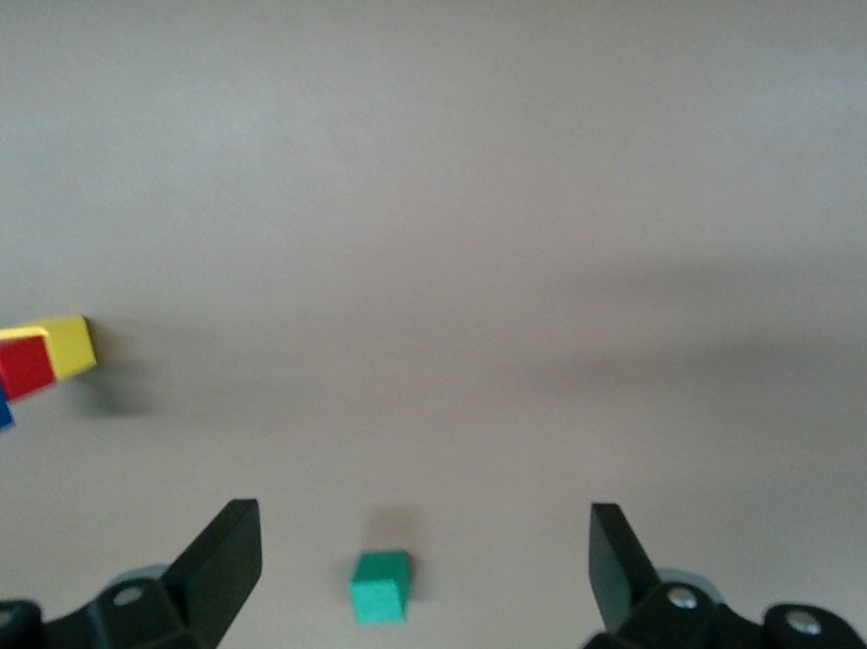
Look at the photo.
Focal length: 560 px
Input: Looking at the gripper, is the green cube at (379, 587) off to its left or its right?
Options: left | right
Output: left
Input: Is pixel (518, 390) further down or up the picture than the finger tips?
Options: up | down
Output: up
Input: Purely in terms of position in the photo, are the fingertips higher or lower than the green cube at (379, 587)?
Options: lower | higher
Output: higher
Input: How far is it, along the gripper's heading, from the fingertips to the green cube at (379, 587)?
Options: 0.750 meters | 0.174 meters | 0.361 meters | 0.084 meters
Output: 0.361 meters
